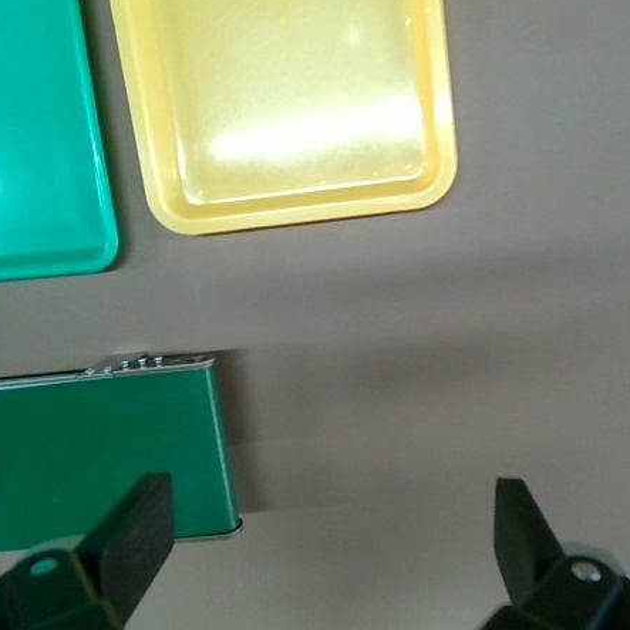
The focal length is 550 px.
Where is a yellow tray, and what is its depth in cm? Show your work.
Pixel: (287, 76)
Opposite edges: (128, 93), (447, 63)
Span in pixels = sqrt((447 - 128)**2 + (93 - 63)**2) = 320 px
Actual span ~ 26.4 cm
Depth = focal length * actual span / span in pixels = 550 * 26.4 / 320 = 45.4 cm
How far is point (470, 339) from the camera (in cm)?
50.9
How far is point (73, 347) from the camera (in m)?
0.52
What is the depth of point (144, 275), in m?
0.51
